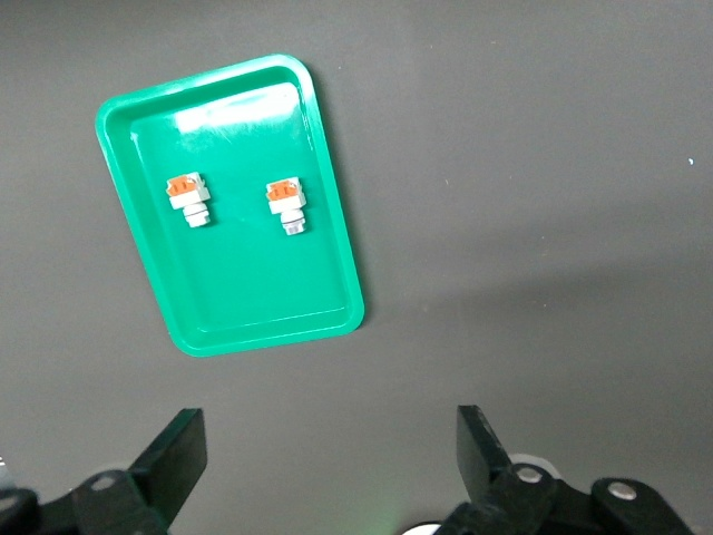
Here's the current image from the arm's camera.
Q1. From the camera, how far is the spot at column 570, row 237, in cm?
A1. around 50.7cm

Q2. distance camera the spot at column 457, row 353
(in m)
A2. around 0.567m

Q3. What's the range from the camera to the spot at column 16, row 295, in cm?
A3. around 61.2cm

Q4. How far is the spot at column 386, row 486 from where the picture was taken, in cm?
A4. around 64.3cm

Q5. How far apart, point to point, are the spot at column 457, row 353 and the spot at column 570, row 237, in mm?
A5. around 200mm

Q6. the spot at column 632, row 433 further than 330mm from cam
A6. yes

